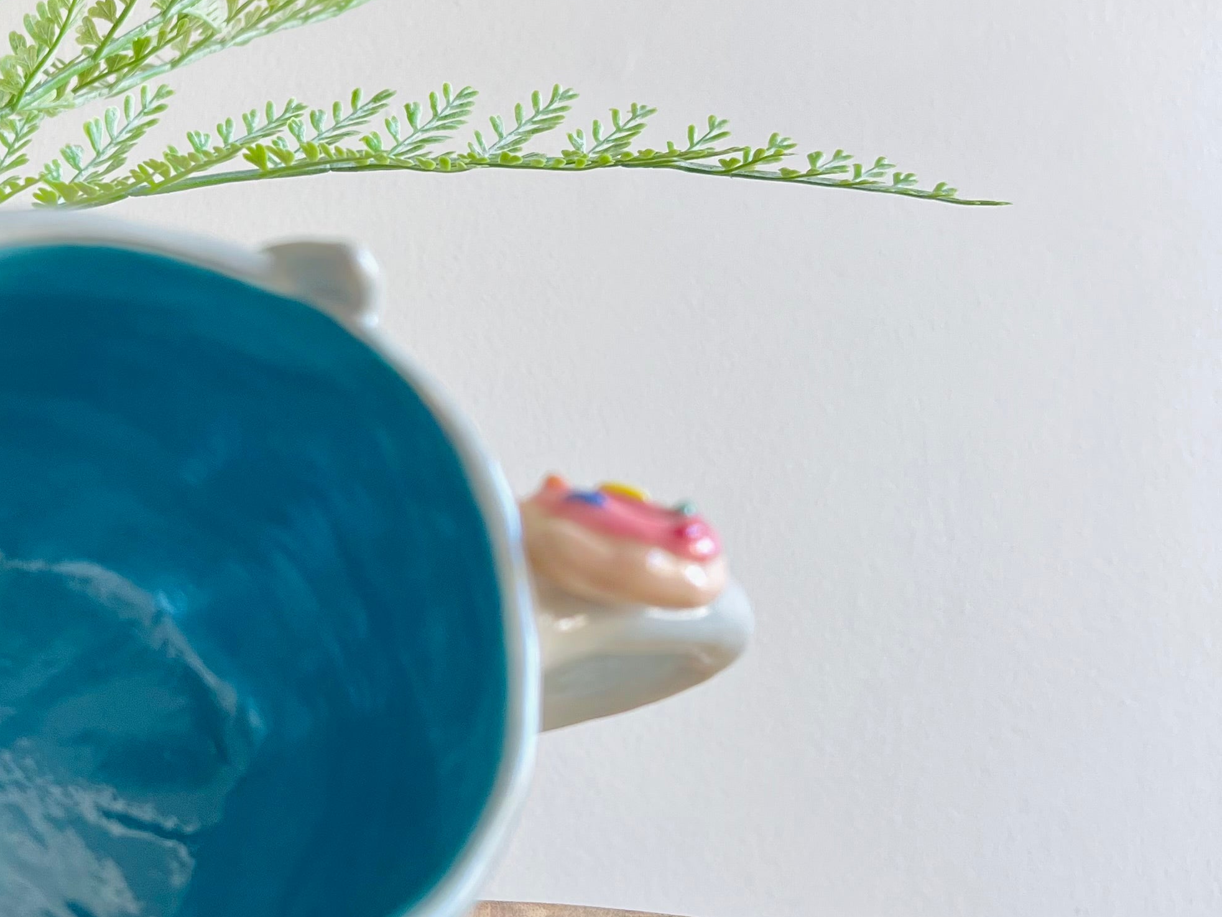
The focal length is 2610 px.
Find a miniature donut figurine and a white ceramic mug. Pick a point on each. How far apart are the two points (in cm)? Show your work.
Miniature donut figurine: at (621, 547), depth: about 30.0 cm
White ceramic mug: at (87, 698), depth: about 34.6 cm
Gap across the image: about 6.8 cm
Depth gap = 34.6 - 30.0 = 4.6 cm
Distance = sqrt(gap across the image^2 + depth gap^2) = sqrt(6.8^2 + 4.6^2) = 8.2 cm
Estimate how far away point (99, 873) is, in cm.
33.9
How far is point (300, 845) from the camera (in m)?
0.329
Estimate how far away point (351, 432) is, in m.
0.318
